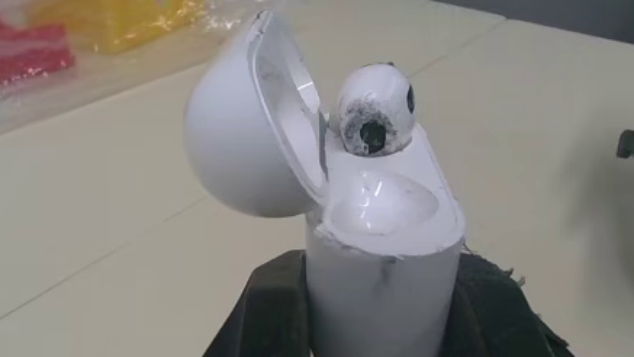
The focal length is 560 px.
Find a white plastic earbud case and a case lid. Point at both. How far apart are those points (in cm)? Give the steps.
White plastic earbud case: pixel (385, 221), depth: about 6.9 cm
Case lid: pixel (253, 124), depth: about 6.5 cm
Difference in the image plane: about 1.9 cm
Depth difference = 6.9 - 6.5 = 0.4 cm
Total distance = sqrt(difference in the image plane^2 + depth difference^2) = sqrt(1.9^2 + 0.4^2) = 1.9 cm
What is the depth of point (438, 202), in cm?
7.2
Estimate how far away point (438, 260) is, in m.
0.068
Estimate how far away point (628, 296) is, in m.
0.230
